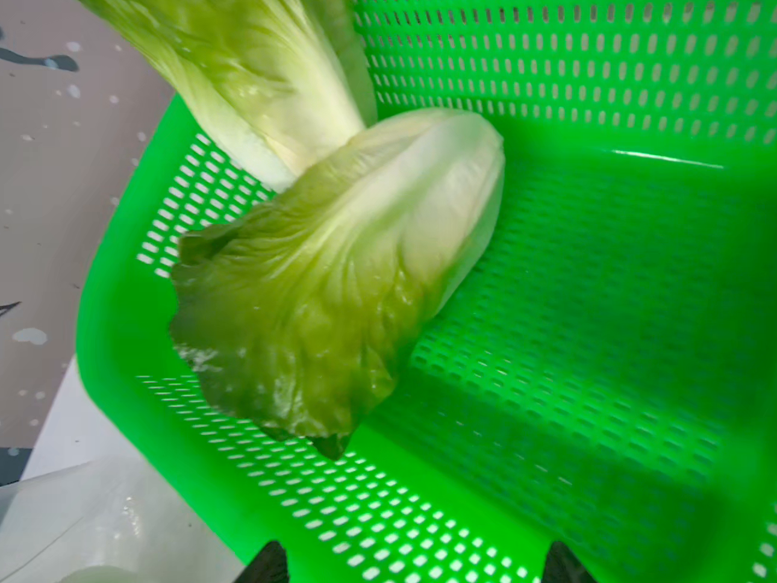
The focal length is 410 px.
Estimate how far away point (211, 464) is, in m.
0.18
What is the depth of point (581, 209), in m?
0.22
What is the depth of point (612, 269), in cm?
21.0
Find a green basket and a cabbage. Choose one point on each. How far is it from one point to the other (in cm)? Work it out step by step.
Green basket: pixel (691, 391), depth ≈ 18.3 cm
Cabbage: pixel (314, 285), depth ≈ 17.3 cm
Offset across the image ≈ 17.3 cm
Depth offset = 18.3 − 17.3 = 1.0 cm
Distance = √(offset across the image² + depth offset²) = √(17.3² + 1.0²) = 17.3 cm
